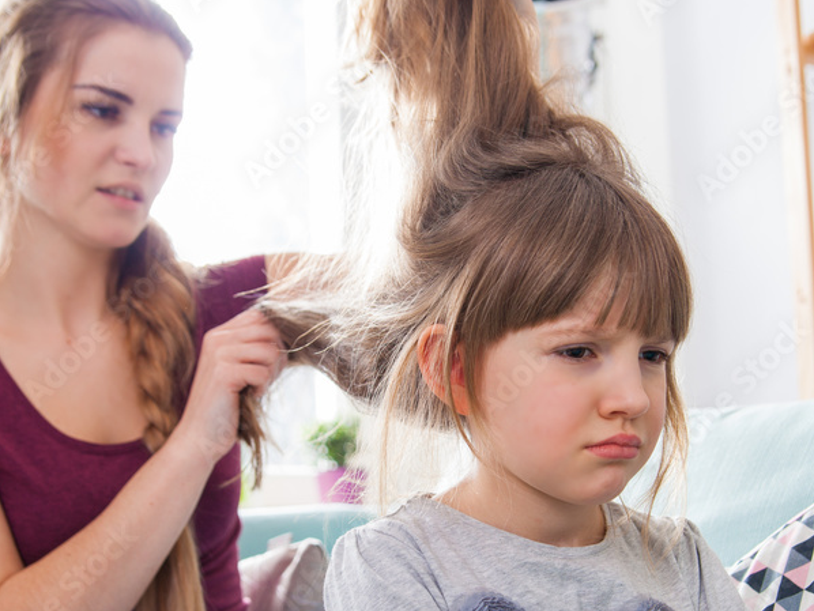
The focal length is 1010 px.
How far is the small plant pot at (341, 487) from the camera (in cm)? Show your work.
Opposite edges: (317, 485), (365, 485)
Physical span ≈ 7.0 cm
Span in the image = 365 - 317 = 48 px
Distance from the camera = focal length · physical span / span in the image = 1010 · 7.0 / 48 = 147.3 cm
